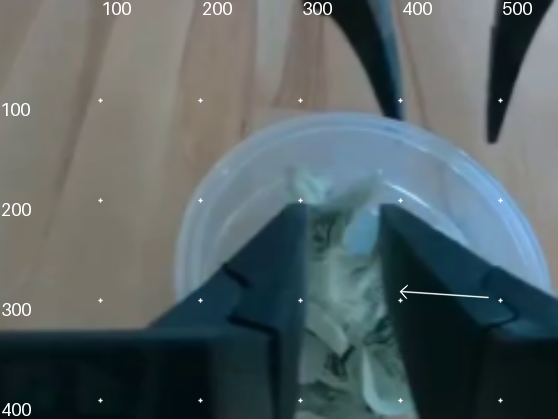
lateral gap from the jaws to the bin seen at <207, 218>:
left: 1.5 inches
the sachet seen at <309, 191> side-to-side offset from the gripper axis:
left: 0.4 inches
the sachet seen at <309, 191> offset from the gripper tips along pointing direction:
2.3 inches
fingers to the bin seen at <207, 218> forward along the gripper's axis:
1.2 inches
